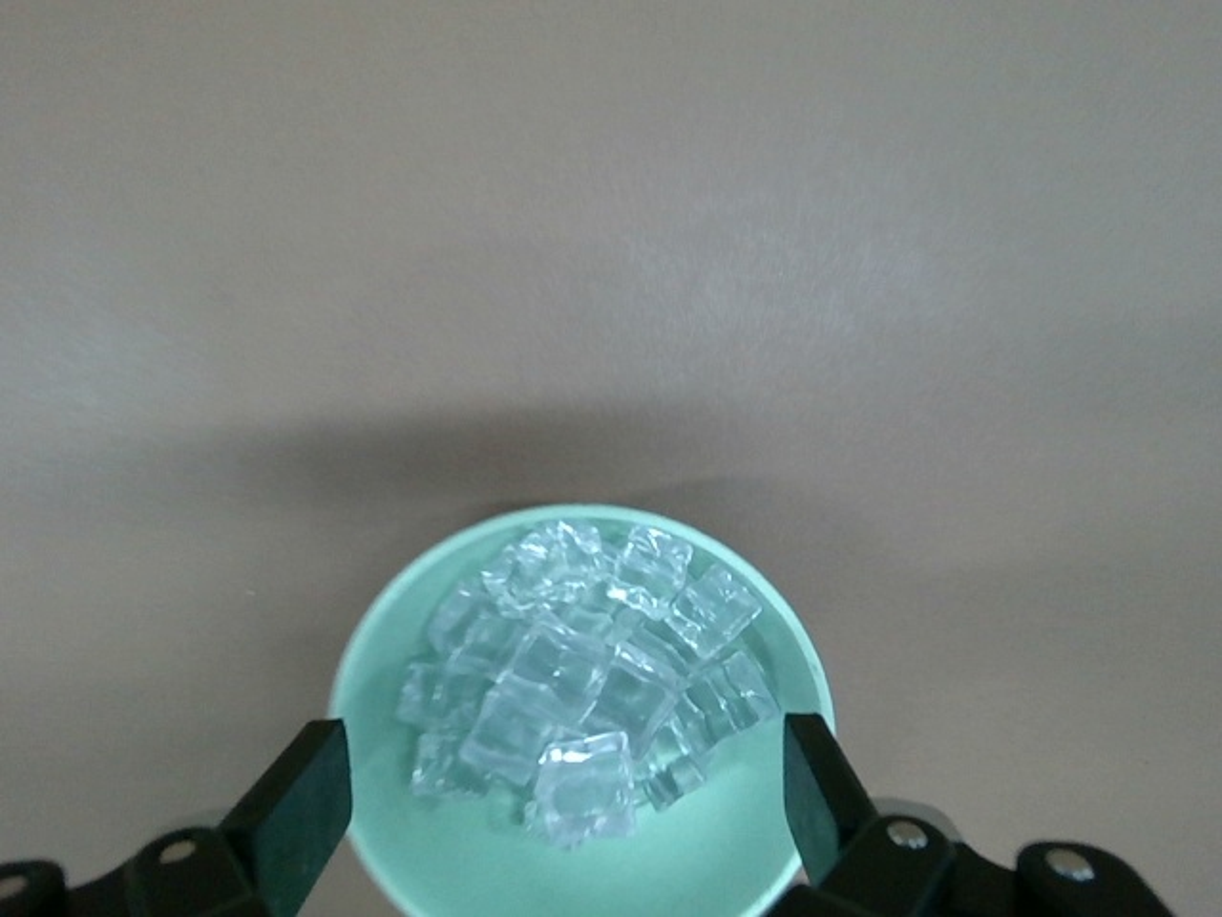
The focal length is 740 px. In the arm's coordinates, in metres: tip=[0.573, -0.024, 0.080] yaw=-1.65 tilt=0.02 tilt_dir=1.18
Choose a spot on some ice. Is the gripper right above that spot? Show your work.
Ice: at (583, 788)
Where the gripper would land: (580, 643)
Error right in the picture: about 0.000 m
Error up in the picture: about -0.047 m
Picture right, in the arm's axes = (cos(yaw), sin(yaw)) = (cos(-1.65), sin(-1.65)) = (-0.079, -0.997)
Picture up, in the arm's axes = (-sin(yaw), cos(yaw)) = (0.997, -0.079)
Move = error right * picture right + error up * picture up = 0.000 * (-0.079, -0.997) + (-0.047) * (0.997, -0.079) = (-0.047, 0.004) m
New position = tip + move = (0.573, -0.024) + (-0.047, 0.004) = (0.526, -0.020) m
Distance to move = sqrt((-0.047)^2 + 0.004^2) = 0.047 m
Lined up (within 0.02 m)? 0.047 >= 0.02, so no
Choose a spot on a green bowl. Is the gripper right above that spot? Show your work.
Green bowl: at (715, 854)
Where the gripper would land: (580, 643)
Error right in the picture: about 0.039 m
Error up in the picture: about -0.061 m
Picture right, in the arm's axes = (cos(yaw), sin(yaw)) = (cos(-1.65), sin(-1.65)) = (-0.079, -0.997)
Picture up, in the arm's axes = (-sin(yaw), cos(yaw)) = (0.997, -0.079)
Move = error right * picture right + error up * picture up = 0.039 * (-0.079, -0.997) + (-0.061) * (0.997, -0.079) = (-0.064, -0.034) m
New position = tip + move = (0.573, -0.024) + (-0.064, -0.034) = (0.509, -0.058) m
Distance to move = sqrt((-0.064)^2 + (-0.034)^2) = 0.072 m
Lined up (within 0.02 m)? 0.072 >= 0.02, so no
